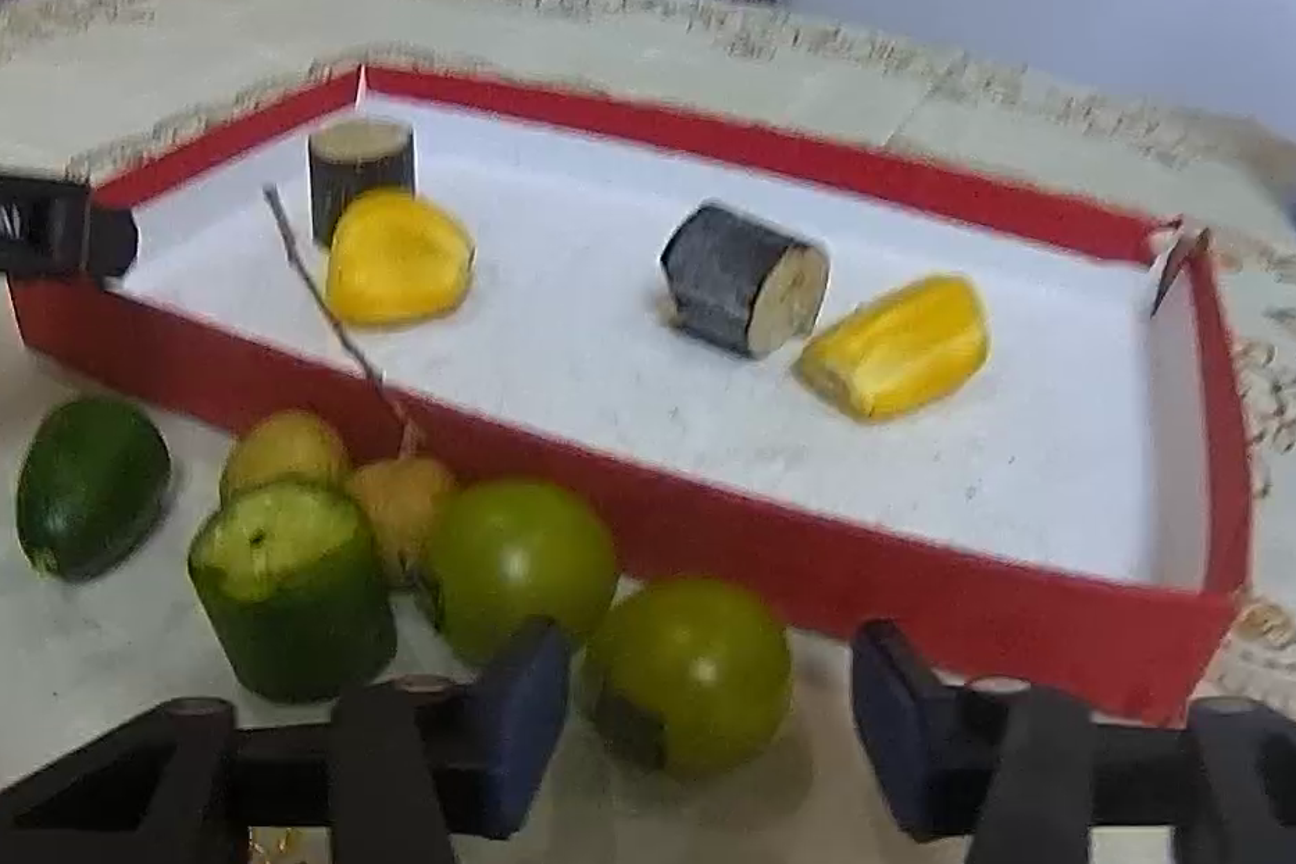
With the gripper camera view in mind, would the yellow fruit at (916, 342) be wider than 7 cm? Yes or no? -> No
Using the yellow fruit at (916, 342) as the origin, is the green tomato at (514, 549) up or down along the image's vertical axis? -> Down
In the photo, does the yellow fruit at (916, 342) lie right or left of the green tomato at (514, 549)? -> Right
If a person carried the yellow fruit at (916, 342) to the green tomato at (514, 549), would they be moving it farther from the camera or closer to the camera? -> Closer
